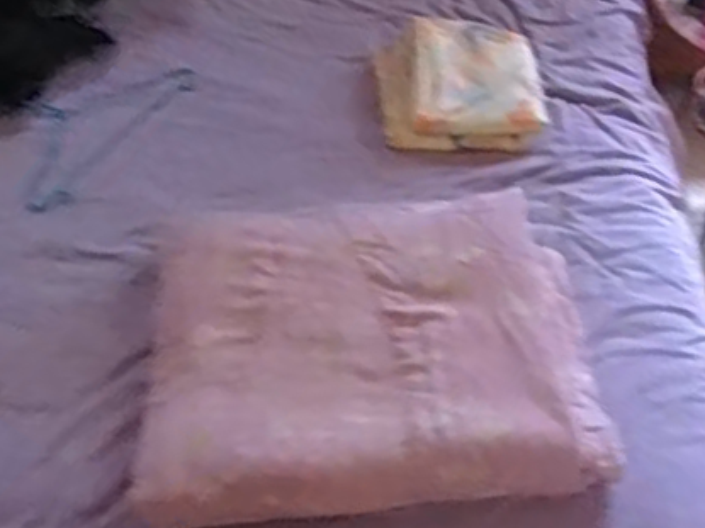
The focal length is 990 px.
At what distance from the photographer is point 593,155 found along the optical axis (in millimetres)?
1619

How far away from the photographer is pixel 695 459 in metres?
1.173

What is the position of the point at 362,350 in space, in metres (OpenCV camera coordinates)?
(0.015, 0.102, 1.219)

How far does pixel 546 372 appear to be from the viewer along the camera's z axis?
1145mm

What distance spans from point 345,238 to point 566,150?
45.9 cm

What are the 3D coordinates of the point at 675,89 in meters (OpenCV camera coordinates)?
(0.800, -0.430, 2.348)

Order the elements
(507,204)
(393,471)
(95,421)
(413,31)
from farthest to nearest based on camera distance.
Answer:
(413,31), (507,204), (95,421), (393,471)

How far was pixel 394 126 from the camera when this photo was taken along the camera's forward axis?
1.643 meters

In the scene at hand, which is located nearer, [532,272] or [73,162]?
[532,272]

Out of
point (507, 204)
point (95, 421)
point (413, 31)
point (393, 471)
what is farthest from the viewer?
point (413, 31)

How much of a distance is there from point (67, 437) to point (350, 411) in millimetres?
336

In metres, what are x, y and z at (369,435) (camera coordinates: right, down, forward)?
(0.022, 0.186, 1.128)

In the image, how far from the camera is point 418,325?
4.055 feet

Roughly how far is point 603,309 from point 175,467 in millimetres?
589

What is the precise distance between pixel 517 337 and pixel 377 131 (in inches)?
21.99

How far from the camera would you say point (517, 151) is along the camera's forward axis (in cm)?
163.0

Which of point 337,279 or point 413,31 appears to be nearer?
point 337,279

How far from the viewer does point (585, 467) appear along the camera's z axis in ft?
3.649

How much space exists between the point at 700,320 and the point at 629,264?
0.429 ft

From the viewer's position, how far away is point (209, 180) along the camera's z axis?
1.550 meters

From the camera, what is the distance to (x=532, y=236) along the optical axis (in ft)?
4.739

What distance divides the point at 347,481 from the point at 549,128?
30.67 inches

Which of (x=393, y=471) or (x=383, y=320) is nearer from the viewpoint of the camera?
(x=393, y=471)
